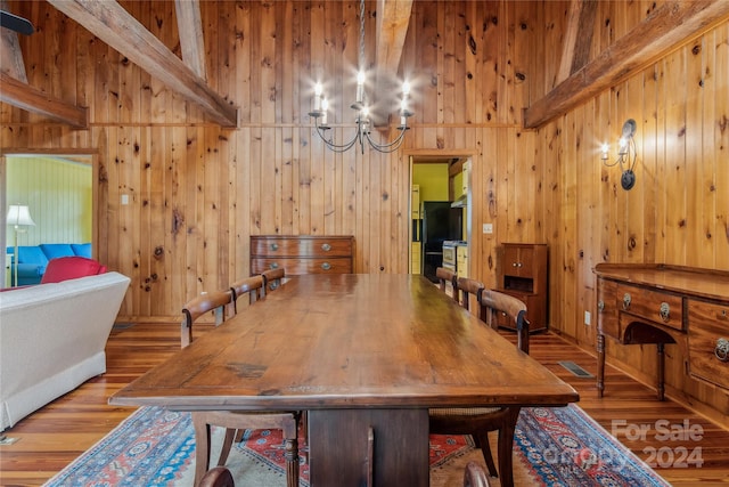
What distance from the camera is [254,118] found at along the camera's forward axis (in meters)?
4.34

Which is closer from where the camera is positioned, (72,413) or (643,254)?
(72,413)

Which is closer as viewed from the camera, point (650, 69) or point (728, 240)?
point (728, 240)

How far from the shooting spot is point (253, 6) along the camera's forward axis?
14.1ft

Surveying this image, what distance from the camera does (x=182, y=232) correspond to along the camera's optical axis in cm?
439

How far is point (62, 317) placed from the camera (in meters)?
2.22

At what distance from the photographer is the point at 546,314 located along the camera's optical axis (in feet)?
13.3

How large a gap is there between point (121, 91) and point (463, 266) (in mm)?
5235

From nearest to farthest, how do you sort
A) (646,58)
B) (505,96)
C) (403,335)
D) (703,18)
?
(403,335) → (703,18) → (646,58) → (505,96)

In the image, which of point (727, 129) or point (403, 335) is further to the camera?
point (727, 129)

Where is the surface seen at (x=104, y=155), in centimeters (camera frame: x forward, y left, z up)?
(438, 308, 104)

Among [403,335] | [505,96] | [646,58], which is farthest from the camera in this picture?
[505,96]

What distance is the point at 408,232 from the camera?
436cm

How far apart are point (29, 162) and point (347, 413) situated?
863 cm

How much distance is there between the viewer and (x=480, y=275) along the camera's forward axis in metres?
4.39

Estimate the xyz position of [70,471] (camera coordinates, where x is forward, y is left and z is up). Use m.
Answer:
(1.69, 1.34, -1.04)

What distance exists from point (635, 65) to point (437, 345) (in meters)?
2.82

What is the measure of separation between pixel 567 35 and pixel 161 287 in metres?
5.03

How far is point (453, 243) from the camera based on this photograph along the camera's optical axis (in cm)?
654

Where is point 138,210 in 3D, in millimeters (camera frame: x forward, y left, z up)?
(4395, 2687, 392)

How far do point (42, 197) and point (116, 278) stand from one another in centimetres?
617

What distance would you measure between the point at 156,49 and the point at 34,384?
230cm

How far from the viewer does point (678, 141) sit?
243 cm
